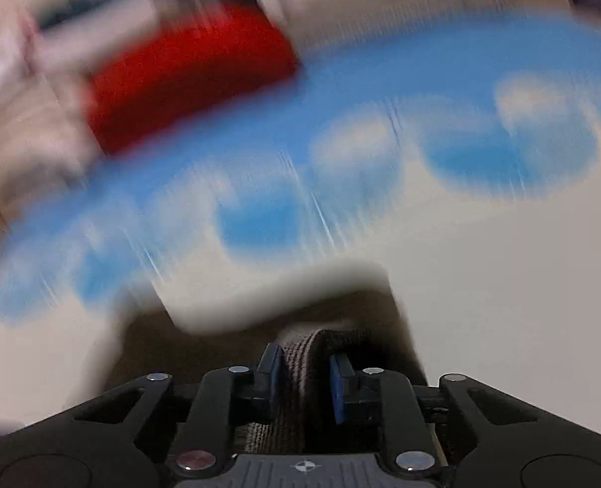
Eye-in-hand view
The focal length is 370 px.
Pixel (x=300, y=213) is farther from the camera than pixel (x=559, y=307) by 9.0 inches.
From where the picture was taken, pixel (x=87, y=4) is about 34.8 inches away.
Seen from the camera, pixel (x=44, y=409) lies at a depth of 15.6 inches.
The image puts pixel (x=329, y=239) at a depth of 17.2 inches.
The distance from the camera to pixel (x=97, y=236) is 27.7 inches.
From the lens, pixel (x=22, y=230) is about 40.8 inches away.
